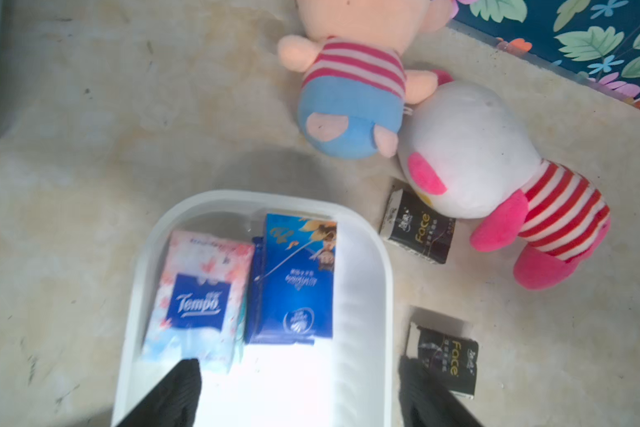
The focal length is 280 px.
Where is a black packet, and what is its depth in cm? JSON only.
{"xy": [417, 228], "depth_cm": 25.3}
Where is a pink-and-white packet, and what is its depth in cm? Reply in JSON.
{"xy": [199, 296], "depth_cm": 16.3}
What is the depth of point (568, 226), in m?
0.216
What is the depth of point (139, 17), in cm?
24.0
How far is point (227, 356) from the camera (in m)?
0.164
